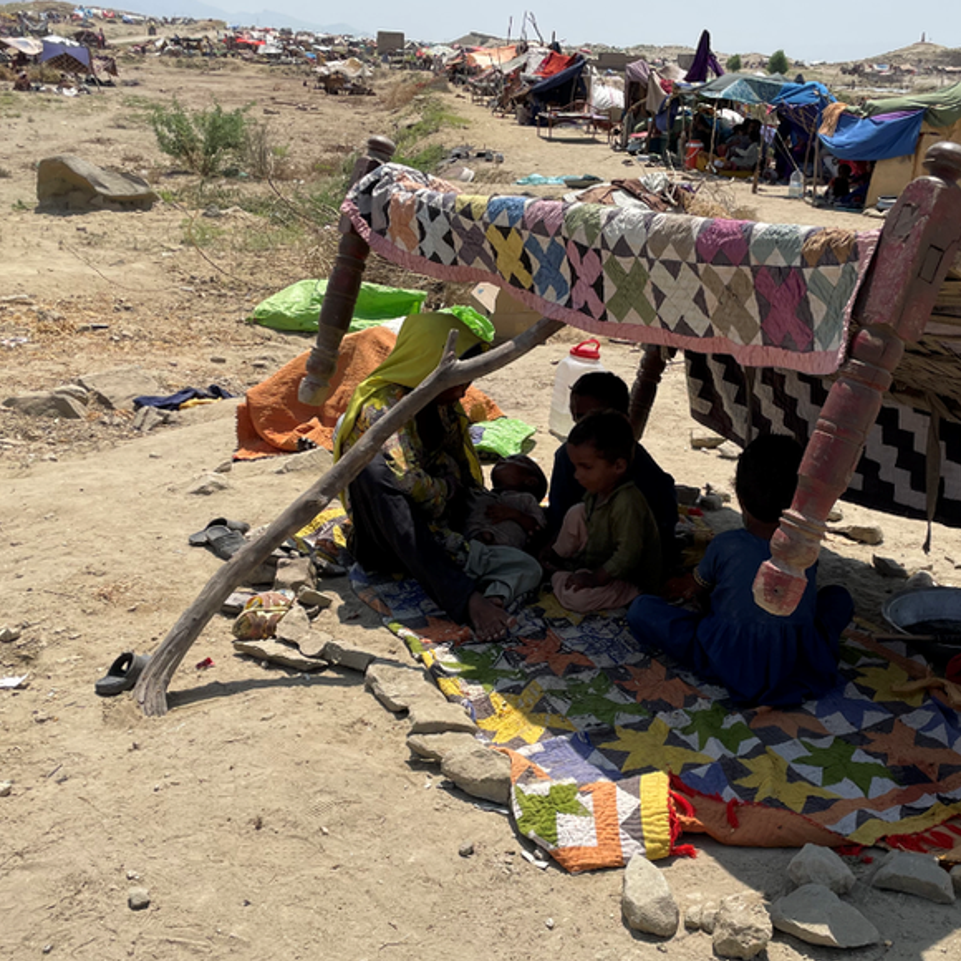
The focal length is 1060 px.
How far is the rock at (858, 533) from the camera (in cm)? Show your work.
Edges: (827, 531), (883, 535)
Real span ≈ 27.8 cm
Span in pixels = √((883 - 827)² + (535 - 531)²) = 56 px
Depth = focal length · real span / span in pixels = 1060 · 27.8 / 56 = 526.2 cm
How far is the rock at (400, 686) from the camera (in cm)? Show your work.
Edges: (364, 679), (436, 695)
Real span ≈ 24.9 cm
Span in pixels = √((436 - 364)² + (695 - 679)²) = 74 px
Depth = focal length · real span / span in pixels = 1060 · 24.9 / 74 = 356.7 cm
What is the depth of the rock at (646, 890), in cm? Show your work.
Edges: (644, 854), (645, 932)
Real span ≈ 19.4 cm
Span in pixels = √((645 - 644)² + (932 - 854)²) = 78 px
Depth = focal length · real span / span in pixels = 1060 · 19.4 / 78 = 263.6 cm
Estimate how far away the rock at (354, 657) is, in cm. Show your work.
Edges: (323, 646), (377, 660)
Real span ≈ 19.5 cm
Span in pixels = √((377 - 323)² + (660 - 646)²) = 56 px
Depth = focal length · real span / span in pixels = 1060 · 19.5 / 56 = 369.1 cm
